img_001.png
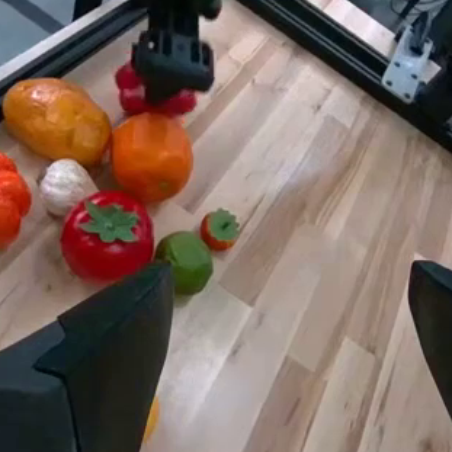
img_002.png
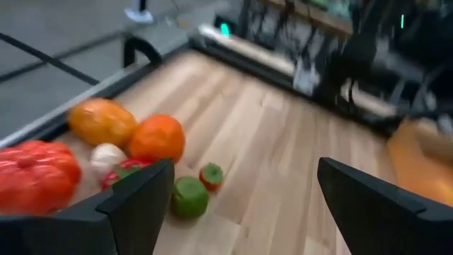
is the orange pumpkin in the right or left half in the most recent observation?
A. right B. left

B

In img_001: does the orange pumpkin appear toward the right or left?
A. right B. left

B

